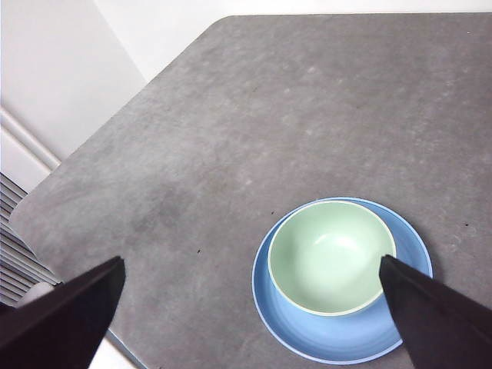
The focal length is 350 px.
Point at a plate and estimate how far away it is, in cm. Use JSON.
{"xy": [357, 337], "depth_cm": 36.2}
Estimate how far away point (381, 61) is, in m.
0.637
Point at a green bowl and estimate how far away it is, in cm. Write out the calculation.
Pixel: (327, 250)
Endpoints: (310, 312), (350, 202)
Size in pixels = √((350 − 310)² + (312 − 202)²) = 117 px
Physical size ≈ 13.4 cm
Depth = focal length × physical size / size in pixels = 350 × 13.4 / 117 = 40.1 cm
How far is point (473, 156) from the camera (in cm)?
45.2
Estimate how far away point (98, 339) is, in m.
0.106
